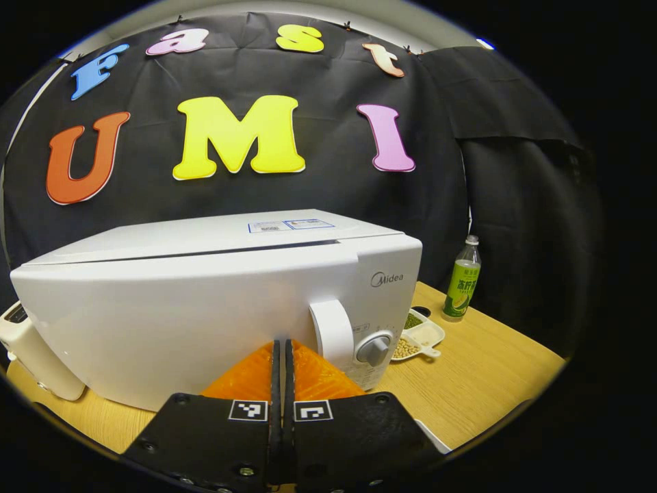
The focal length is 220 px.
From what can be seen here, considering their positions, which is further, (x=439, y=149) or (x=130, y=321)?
(x=439, y=149)

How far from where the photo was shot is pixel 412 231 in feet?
2.296

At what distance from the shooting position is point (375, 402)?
6.5cm

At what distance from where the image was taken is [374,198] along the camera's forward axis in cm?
65.7

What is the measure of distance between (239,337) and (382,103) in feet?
2.815

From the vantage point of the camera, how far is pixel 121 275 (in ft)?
0.287

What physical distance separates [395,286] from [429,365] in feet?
0.812

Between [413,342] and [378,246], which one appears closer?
[378,246]

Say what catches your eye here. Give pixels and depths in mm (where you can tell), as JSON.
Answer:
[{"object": "wooden table", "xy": [482, 370]}, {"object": "knob", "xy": [374, 350], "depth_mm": 178}, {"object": "white microwave", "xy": [194, 309], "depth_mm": 111}, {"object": "green-labelled bottle", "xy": [463, 281], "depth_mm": 374}, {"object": "white handle", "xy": [331, 332], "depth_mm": 129}, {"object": "white toaster", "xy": [33, 349]}]

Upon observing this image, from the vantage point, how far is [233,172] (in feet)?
1.577

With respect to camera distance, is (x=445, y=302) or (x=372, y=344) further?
(x=445, y=302)

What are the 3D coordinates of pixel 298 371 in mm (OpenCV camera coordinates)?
(-13, 77, 100)

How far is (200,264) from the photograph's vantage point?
0.111 meters

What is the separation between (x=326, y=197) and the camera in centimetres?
60.0

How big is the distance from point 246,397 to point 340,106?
770mm

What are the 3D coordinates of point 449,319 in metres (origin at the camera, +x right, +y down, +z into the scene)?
(0.273, 0.174, 0.401)

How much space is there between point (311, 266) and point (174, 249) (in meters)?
0.098

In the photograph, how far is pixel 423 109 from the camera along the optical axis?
0.652 metres
